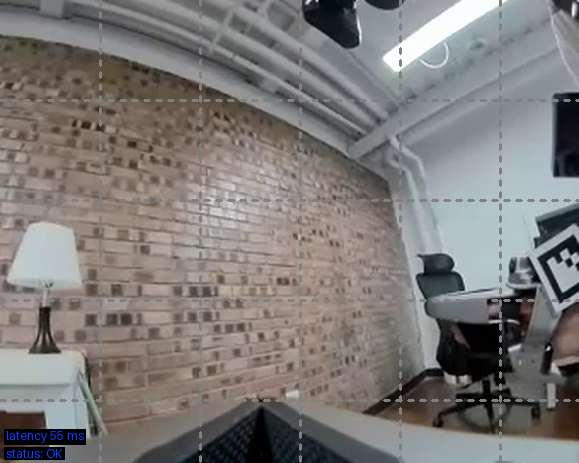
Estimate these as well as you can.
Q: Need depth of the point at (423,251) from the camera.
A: 273.4 centimetres
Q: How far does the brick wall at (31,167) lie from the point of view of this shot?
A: 73.9 centimetres
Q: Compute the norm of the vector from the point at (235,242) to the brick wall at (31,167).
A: 102.5 centimetres
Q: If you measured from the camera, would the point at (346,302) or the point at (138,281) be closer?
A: the point at (138,281)
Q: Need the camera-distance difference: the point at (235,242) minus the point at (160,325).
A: 41.5 centimetres
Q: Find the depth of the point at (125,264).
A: 90.0 centimetres
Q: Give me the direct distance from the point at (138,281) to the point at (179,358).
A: 37.0 centimetres
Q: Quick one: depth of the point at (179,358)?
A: 90.9 centimetres
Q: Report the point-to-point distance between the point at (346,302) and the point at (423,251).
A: 143.4 centimetres
